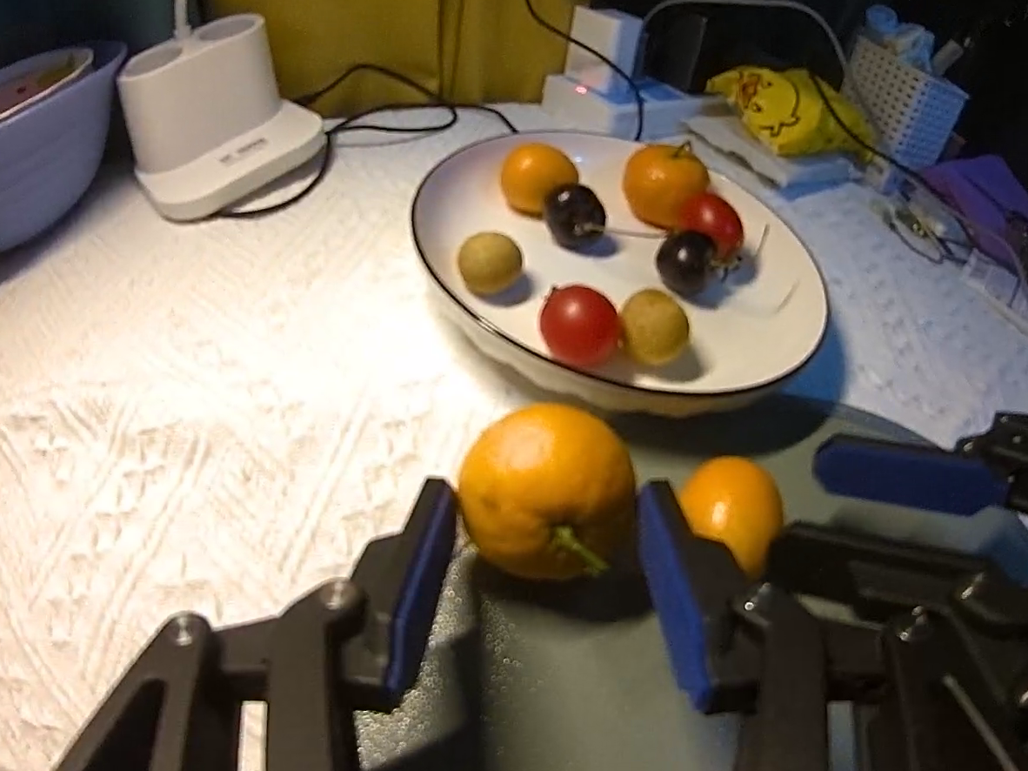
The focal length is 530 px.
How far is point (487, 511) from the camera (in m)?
0.114
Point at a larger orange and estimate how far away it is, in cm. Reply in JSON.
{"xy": [544, 490], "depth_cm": 11.0}
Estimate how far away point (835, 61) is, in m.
0.411
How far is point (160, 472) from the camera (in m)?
0.131
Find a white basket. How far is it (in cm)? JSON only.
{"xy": [917, 109], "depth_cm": 34.5}
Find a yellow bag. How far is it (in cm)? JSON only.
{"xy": [781, 109], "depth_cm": 31.5}
